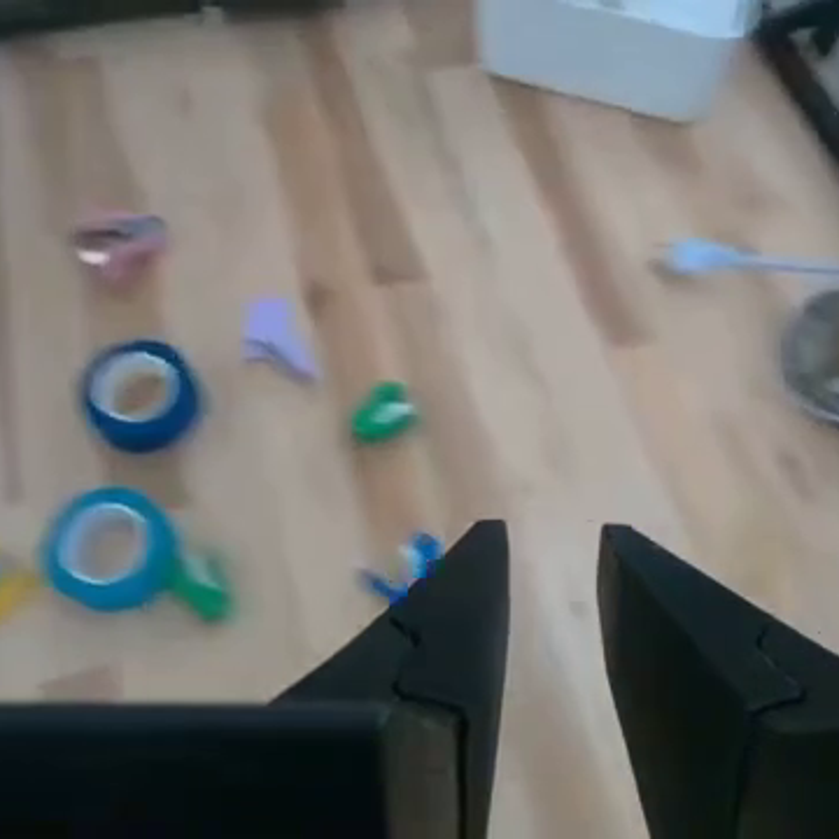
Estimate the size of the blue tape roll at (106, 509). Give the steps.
Real span ≈ 6.7 cm
Opposite edges: (53, 520), (170, 578)
Span in pixels = √((170 − 53)² + (578 − 520)²) = 131 px
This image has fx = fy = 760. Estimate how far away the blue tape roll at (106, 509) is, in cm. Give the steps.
Distance = focal length × real span ÷ span in pixels = 760 × 6.7 ÷ 131 = 38.9 cm
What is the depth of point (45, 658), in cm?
38.6
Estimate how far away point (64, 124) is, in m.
0.54
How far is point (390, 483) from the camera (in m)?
0.44
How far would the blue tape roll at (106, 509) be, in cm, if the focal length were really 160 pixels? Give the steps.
Distance = focal length × real span ÷ span in pixels = 160 × 6.7 ÷ 131 = 8.2 cm
